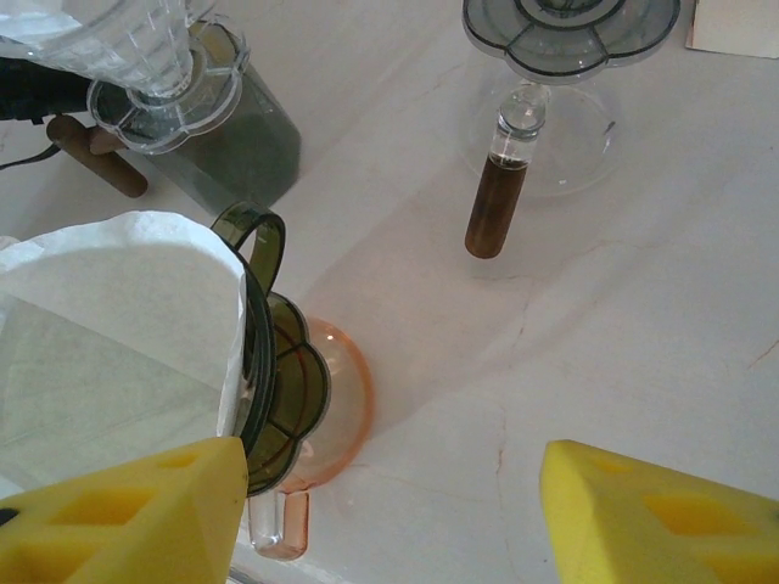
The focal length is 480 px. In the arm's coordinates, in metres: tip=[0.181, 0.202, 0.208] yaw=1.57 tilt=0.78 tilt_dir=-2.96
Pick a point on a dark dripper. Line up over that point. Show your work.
Dark dripper: at (270, 365)
Where the gripper would land: (450, 448)
Error right in the picture ≈ -0.043 m
Error up in the picture ≈ 0.025 m
Picture right, in the arm's axes = (cos(yaw), sin(yaw)) = (cos(1.57), sin(1.57)) = (0.001, 1.000)
Picture up, in the arm's axes = (-sin(yaw), cos(yaw)) = (-1.000, 0.001)
Move = error right × picture right + error up × picture up = -0.043 × (0.001, 1.000) + 0.025 × (-1.000, 0.001) = (-0.025, -0.043) m
Target = tip + move = (0.181, 0.202) + (-0.025, -0.043) = (0.156, 0.159) m
Length of the move = √((-0.025)² + (-0.043)²) = 0.050 m
Already lined up (within 0.02 m)? 0.050 ≥ 0.02, so no
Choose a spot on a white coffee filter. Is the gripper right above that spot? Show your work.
White coffee filter: at (110, 329)
Where the gripper would land: (450, 448)
Error right in the picture ≈ -0.117 m
Error up in the picture ≈ 0.043 m
Picture right, in the arm's axes = (cos(yaw), sin(yaw)) = (cos(1.57), sin(1.57)) = (0.001, 1.000)
Picture up, in the arm's axes = (-sin(yaw), cos(yaw)) = (-1.000, 0.001)
Move = error right × picture right + error up × picture up = -0.117 × (0.001, 1.000) + 0.043 × (-1.000, 0.001) = (-0.043, -0.117) m
Target = tip + move = (0.181, 0.202) + (-0.043, -0.117) = (0.138, 0.085) m
Length of the move = √((-0.043)² + (-0.117)²) = 0.125 m
Lined up (within 0.02 m)? 0.125 ≥ 0.02, so no
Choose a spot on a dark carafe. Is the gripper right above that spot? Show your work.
Dark carafe: at (231, 134)
Where the gripper would land: (450, 448)
Error right in the picture ≈ -0.120 m
Error up in the picture ≈ 0.177 m
Picture right, in the arm's axes = (cos(yaw), sin(yaw)) = (cos(1.57), sin(1.57)) = (0.001, 1.000)
Picture up, in the arm's axes = (-sin(yaw), cos(yaw)) = (-1.000, 0.001)
Move = error right × picture right + error up × picture up = -0.120 × (0.001, 1.000) + 0.177 × (-1.000, 0.001) = (-0.177, -0.120) m
Target = tip + move = (0.181, 0.202) + (-0.177, -0.120) = (0.004, 0.082) m
Length of the move = √((-0.177)² + (-0.120)²) = 0.214 m
Lined up (within 0.02 m)? 0.214 ≥ 0.02, so no
